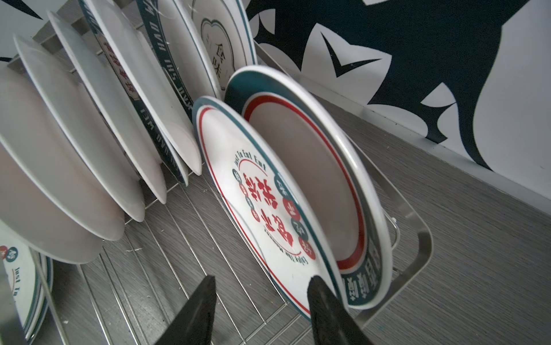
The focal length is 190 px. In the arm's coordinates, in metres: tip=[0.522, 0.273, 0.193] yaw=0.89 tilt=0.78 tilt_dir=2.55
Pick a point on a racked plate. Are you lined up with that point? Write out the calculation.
Racked plate: pixel (227, 143)
Where the gripper would land, going straight down: (272, 258)
Error right in the image ≈ -0.038 m
Error up in the image ≈ 0.099 m
Image right, in the arm's axes = (cos(yaw), sin(yaw)) = (cos(0.89), sin(0.89)) = (0.629, 0.777)
Image up, in the arm's axes = (-sin(yaw), cos(yaw)) = (-0.777, 0.629)
Move = error right × image right + error up × image up = -0.038 × (0.629, 0.777) + 0.099 × (-0.777, 0.629) = (-0.101, 0.033) m
Goal = tip + move = (0.522, 0.273) + (-0.101, 0.033) = (0.421, 0.306) m
Length of the move = √((-0.101)² + 0.033²) = 0.106 m
Lined up (within 0.02 m)? 0.106 ≥ 0.02, so no
